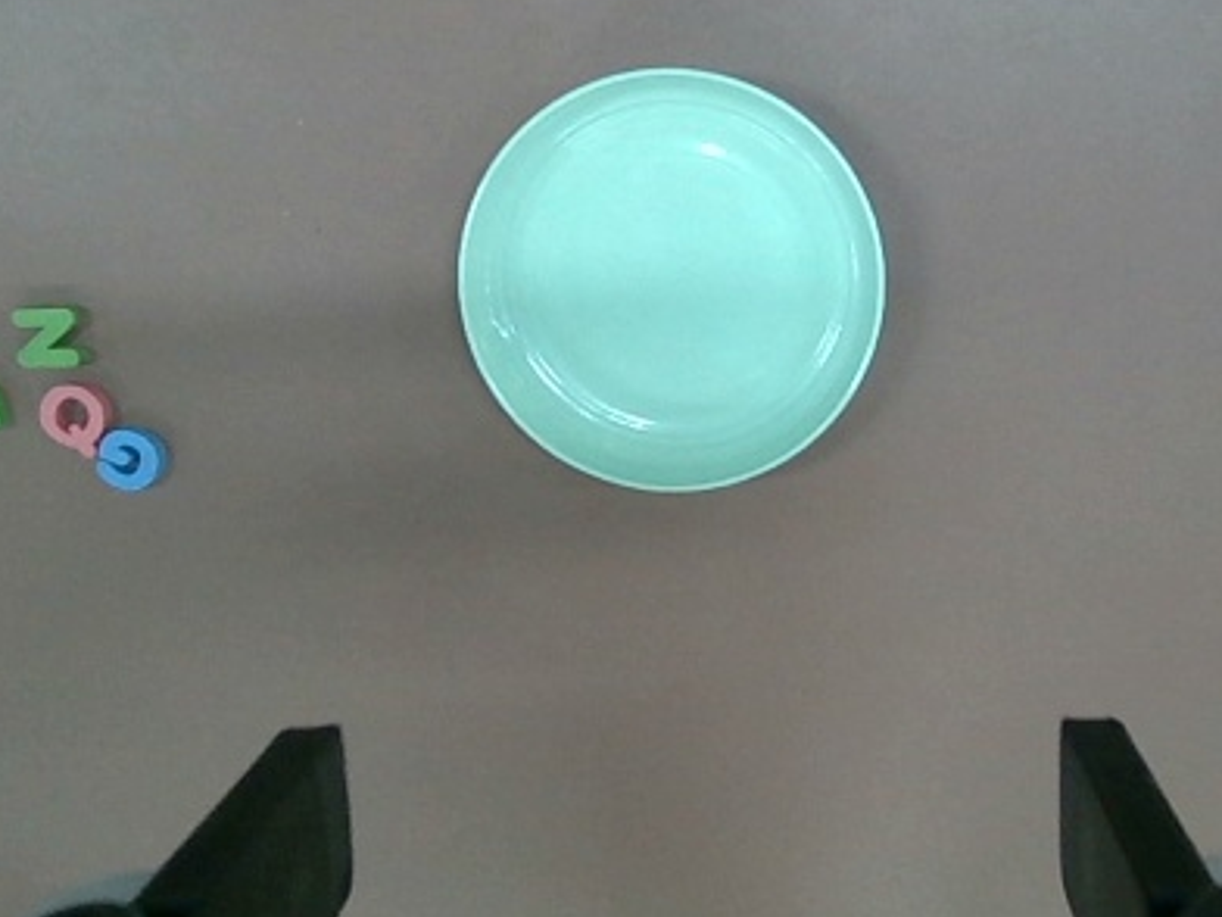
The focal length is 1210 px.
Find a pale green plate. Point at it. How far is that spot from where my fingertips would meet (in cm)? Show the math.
Where the fingertips would meet: pixel (703, 743), depth ≈ 16.4 cm
Pale green plate: pixel (678, 279), depth ≈ 58.1 cm
Ahead = object depth - fingertip depth = 58.1 - 16.4 = 41.7 cm
Right of the fingertips ≈ -4.0 cm
Down from the fingertips ≈ -7.2 cm
Total distance = sqrt(ahead^2 + right^2 + down^2) = sqrt(41.7^2 + (-4.0)^2 + (-7.2)^2) = 42.5 cm
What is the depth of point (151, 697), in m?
0.629
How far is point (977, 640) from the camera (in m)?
0.610
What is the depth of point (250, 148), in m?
0.581
